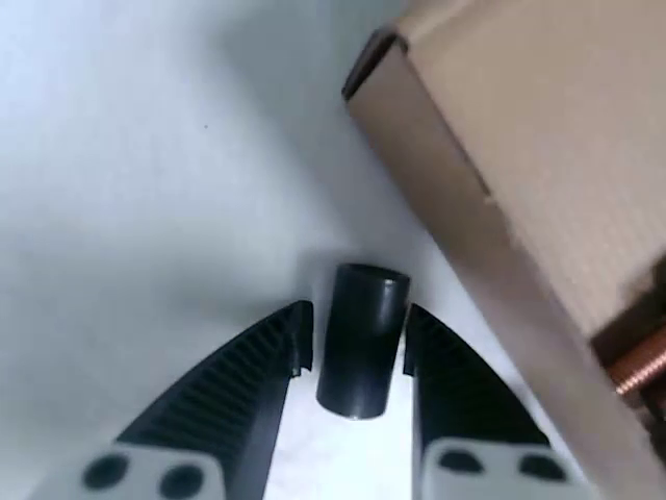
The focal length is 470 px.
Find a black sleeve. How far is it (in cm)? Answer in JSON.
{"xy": [361, 338], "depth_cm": 12.7}
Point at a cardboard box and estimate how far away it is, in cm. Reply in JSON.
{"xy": [541, 156], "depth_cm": 11.6}
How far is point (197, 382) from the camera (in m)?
0.098
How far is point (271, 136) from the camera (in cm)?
12.4
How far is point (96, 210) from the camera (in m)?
0.121
